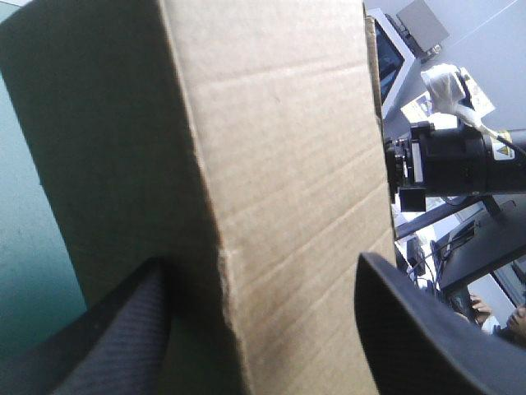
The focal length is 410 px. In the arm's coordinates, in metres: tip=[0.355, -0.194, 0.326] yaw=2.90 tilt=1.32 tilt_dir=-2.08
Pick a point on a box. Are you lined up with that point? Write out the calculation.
Box: at (279, 123)
Where the gripper would land if lowered straight down: (265, 284)
Offset right in the picture ~ -0.018 m (measured parallel to the ground, though from here the point appears right of the landing spot)
Offset up in the picture ~ 0.037 m
Picture right, in the arm's axes = (cos(yaw), sin(yaw)) = (cos(2.90), sin(2.90)) = (-0.971, 0.239)
Picture up, in the arm's axes = (-sin(yaw), cos(yaw)) = (-0.239, -0.971)
Move = offset right * picture right + offset up * picture up = -0.018 * (-0.971, 0.239) + 0.037 * (-0.239, -0.971) = (0.009, -0.040) m
Goal = tip + move = (0.355, -0.194) + (0.009, -0.040) = (0.364, -0.234) m
Length of the move = sqrt(0.009**2 + (-0.040)**2) = 0.041 m
Lined up (within 0.02 m)? 0.041 >= 0.02, so no
